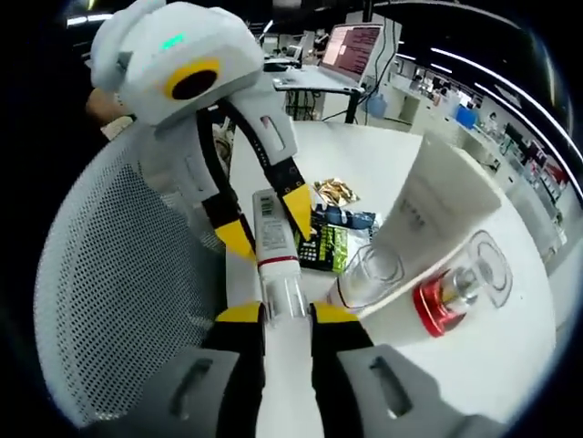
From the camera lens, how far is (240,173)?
1.110ft

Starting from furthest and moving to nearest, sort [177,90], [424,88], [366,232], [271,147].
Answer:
[424,88], [366,232], [271,147], [177,90]

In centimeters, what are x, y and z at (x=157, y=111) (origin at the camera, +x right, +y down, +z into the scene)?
(-6.9, -5.5, 7.0)

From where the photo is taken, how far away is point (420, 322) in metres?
0.08

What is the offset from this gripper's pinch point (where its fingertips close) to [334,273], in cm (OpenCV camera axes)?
(4.3, 1.0, 9.3)

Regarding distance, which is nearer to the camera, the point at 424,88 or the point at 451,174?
the point at 451,174

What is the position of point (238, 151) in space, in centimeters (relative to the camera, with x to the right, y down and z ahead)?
(-11.2, -14.8, 39.1)

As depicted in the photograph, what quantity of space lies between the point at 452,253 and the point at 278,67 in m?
0.78

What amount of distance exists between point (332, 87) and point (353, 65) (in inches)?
5.15

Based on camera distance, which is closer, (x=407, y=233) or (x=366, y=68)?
(x=407, y=233)

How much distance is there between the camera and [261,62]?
0.262ft

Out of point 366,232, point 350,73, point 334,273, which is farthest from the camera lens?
point 350,73

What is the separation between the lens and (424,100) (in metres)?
1.91

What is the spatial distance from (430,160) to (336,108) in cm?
218.5

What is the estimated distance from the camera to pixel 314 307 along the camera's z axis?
0.339ft

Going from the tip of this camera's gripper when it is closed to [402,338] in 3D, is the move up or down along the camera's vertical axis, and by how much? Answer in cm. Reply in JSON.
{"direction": "down", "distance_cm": 2.4}

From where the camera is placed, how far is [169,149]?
10.4cm

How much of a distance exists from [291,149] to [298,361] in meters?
0.19

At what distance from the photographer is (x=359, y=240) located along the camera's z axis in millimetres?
252

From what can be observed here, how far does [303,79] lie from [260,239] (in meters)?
0.55

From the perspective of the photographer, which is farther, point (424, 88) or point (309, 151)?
point (424, 88)

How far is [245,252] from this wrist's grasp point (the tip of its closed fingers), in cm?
5.5

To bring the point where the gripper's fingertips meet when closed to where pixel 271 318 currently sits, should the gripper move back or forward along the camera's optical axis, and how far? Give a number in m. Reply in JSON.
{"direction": "back", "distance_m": 0.025}

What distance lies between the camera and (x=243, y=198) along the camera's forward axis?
296mm

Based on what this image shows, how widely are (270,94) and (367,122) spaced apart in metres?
3.11

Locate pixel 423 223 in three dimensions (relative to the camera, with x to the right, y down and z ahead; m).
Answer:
(0.075, 0.002, 0.089)

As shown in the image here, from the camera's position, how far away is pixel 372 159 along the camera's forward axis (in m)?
0.41
